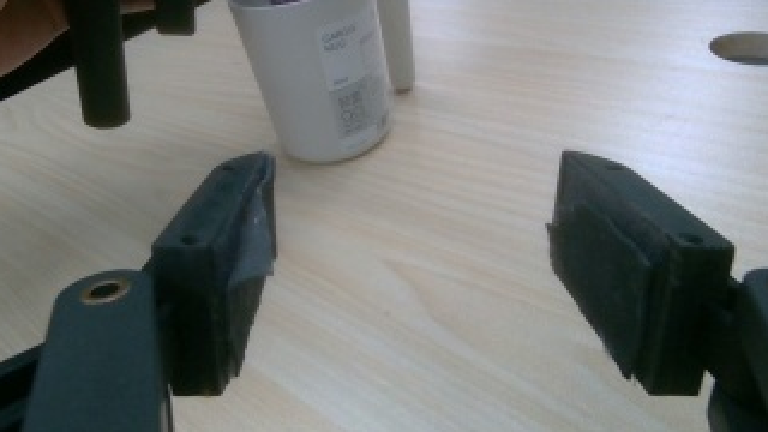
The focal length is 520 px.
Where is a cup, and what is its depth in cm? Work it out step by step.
Position in the image: (313, 39)
Opposite edges: (257, 80), (382, 46)
Size in the image = √((382 - 257)² + (80 - 46)²) = 130 px
True size ≈ 6.9 cm
Distance from the camera = focal length · true size / size in the image = 520 · 6.9 / 130 = 27.6 cm
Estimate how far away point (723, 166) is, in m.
0.24
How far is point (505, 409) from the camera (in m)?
0.17
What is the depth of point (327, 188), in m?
0.28
